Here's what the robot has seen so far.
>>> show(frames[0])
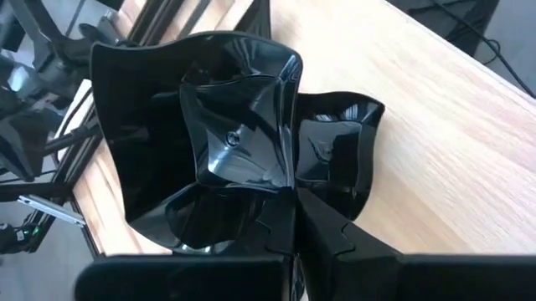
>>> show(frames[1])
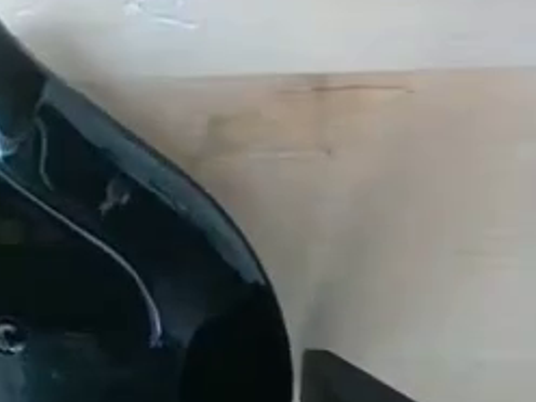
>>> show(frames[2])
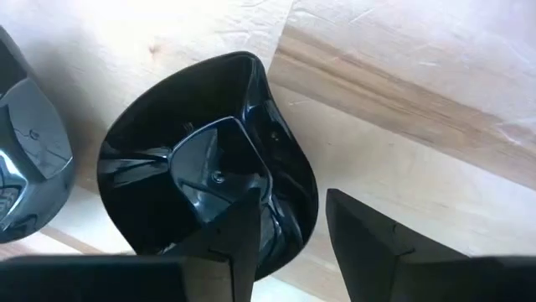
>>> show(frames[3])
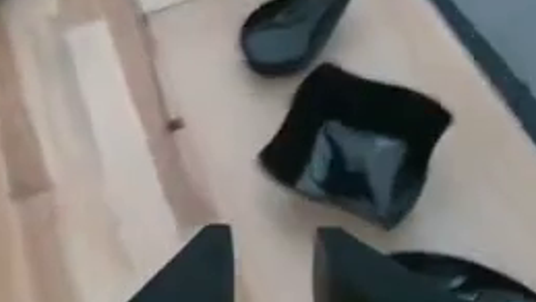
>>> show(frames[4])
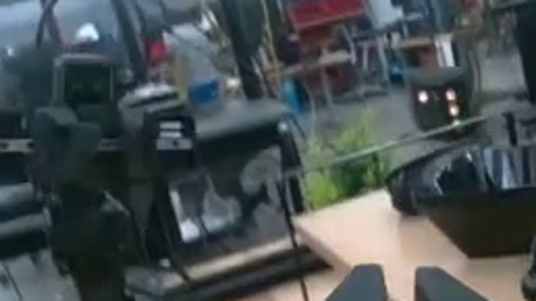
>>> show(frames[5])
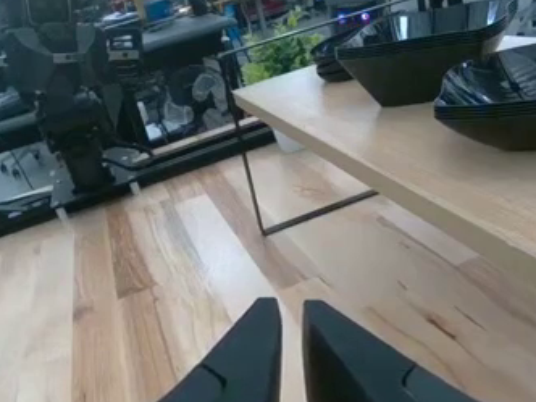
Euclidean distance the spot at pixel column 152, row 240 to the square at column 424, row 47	38cm
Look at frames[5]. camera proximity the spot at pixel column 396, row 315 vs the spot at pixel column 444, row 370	the spot at pixel column 444, row 370
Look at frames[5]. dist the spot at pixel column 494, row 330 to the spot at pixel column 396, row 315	6cm
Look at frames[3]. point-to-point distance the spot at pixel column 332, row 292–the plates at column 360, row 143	32cm
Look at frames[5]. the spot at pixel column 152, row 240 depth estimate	57cm
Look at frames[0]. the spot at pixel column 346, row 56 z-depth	25cm
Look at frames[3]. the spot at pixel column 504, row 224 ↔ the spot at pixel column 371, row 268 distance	35cm
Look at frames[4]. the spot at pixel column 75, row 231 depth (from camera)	73cm
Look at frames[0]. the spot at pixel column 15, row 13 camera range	46cm
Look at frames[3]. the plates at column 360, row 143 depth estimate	41cm
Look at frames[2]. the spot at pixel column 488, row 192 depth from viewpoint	11cm
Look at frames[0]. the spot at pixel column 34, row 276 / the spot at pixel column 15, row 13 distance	299cm
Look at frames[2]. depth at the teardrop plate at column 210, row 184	11cm
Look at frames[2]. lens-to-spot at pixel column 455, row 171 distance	11cm
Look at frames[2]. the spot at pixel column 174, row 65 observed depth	13cm
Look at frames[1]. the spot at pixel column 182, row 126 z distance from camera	10cm
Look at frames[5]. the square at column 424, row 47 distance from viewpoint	28cm
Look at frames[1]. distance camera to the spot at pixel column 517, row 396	11cm
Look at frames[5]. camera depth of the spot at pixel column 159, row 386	35cm
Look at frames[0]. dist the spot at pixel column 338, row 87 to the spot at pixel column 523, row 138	14cm
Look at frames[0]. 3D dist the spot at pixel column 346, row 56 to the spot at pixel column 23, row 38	54cm
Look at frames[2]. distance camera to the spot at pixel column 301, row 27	11cm
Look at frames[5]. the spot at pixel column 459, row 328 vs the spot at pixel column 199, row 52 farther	the spot at pixel column 199, row 52
